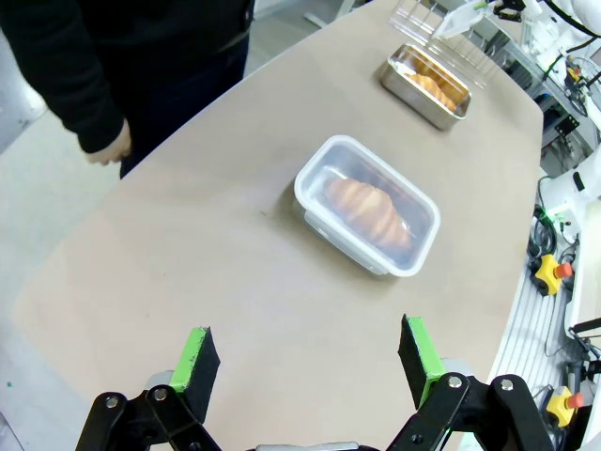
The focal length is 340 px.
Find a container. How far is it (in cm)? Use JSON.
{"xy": [343, 159], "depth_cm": 45.7}
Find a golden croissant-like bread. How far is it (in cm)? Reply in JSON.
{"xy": [363, 206], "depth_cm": 43.8}
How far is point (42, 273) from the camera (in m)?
0.325
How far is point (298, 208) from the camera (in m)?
0.455
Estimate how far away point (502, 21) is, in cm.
141.4
